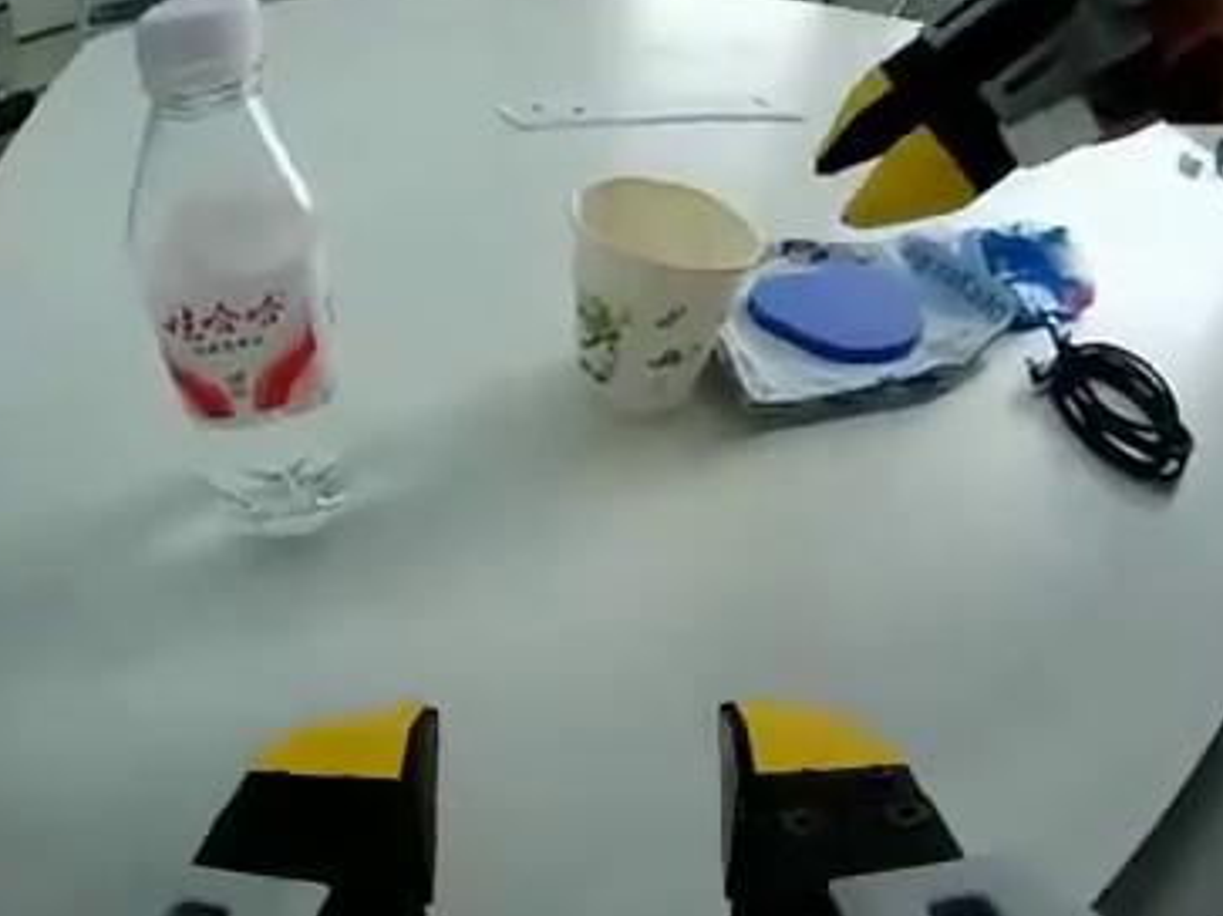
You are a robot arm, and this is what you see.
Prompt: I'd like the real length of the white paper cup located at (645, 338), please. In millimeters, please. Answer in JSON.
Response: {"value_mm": 93}

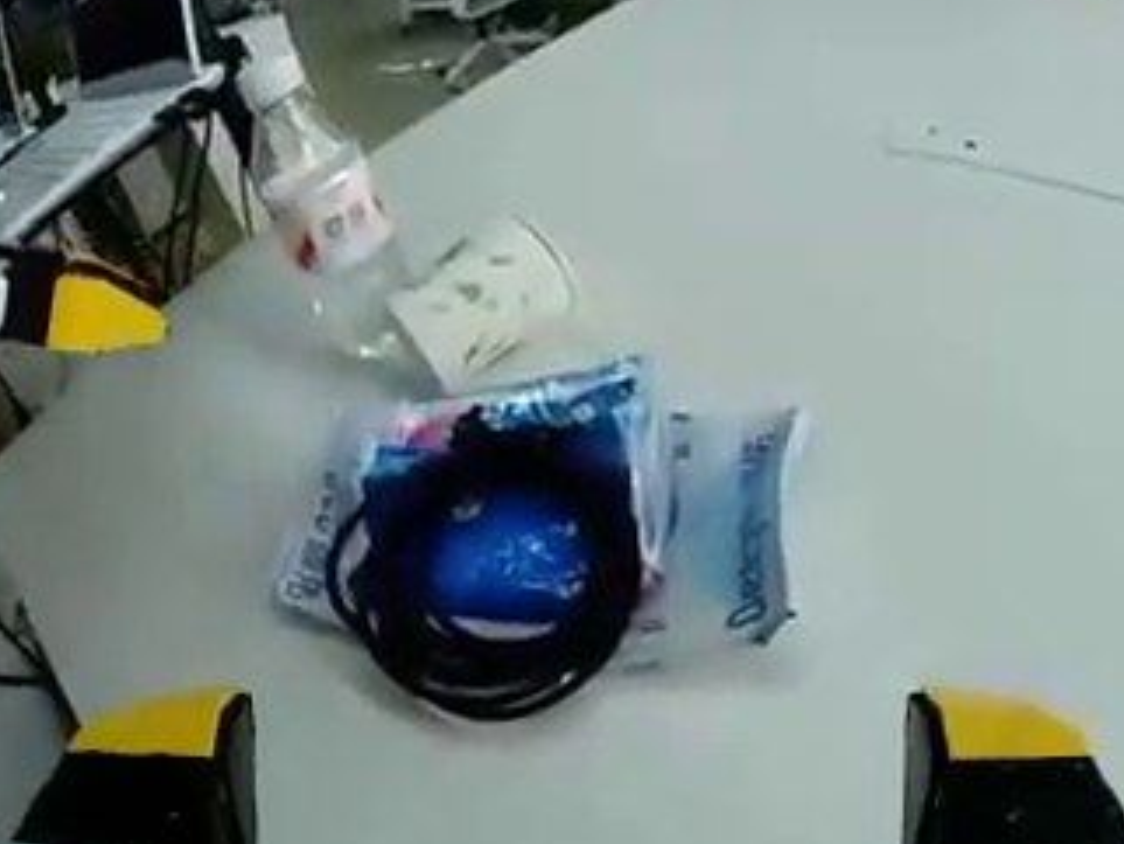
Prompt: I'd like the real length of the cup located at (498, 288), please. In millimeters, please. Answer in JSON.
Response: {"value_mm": 81}

